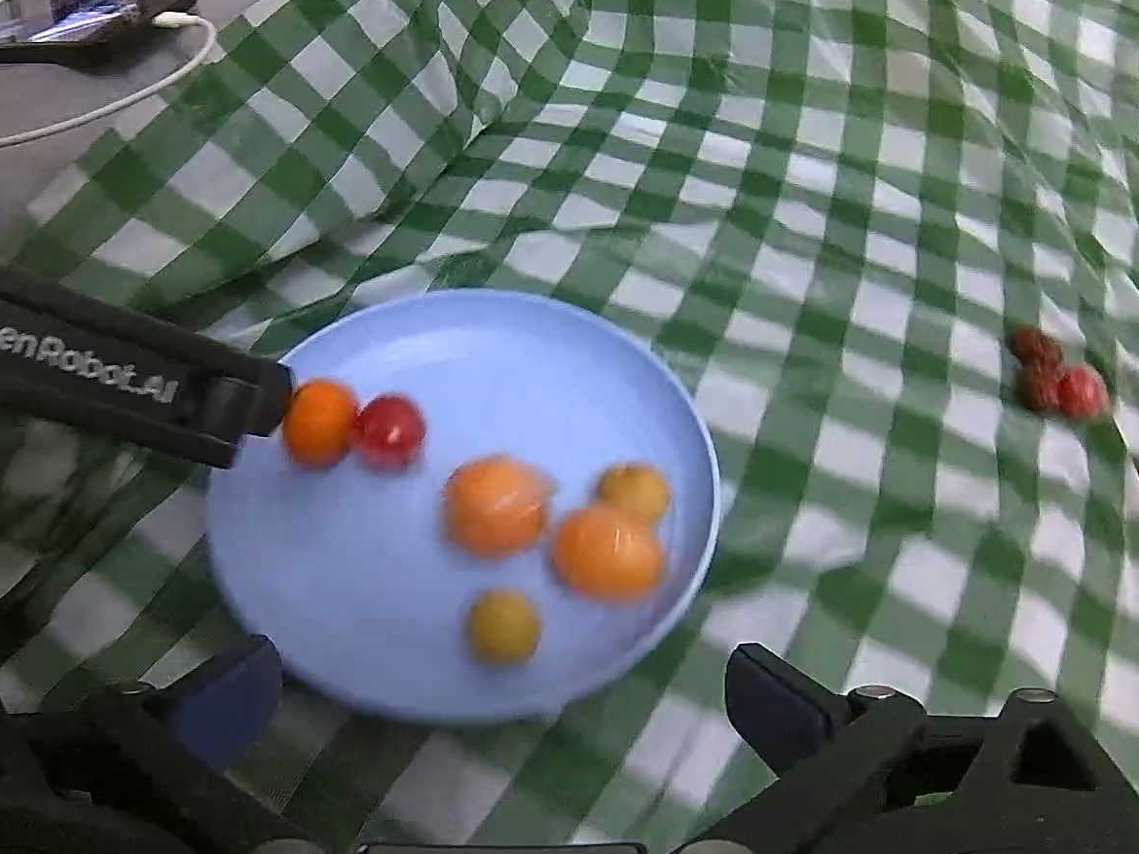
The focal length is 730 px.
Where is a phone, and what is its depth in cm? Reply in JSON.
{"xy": [73, 15], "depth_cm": 26.8}
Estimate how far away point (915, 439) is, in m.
0.310
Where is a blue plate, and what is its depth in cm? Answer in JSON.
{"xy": [511, 341], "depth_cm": 33.1}
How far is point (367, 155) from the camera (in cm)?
37.4
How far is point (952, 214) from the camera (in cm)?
40.0
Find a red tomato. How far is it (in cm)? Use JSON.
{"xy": [389, 430], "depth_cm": 28.7}
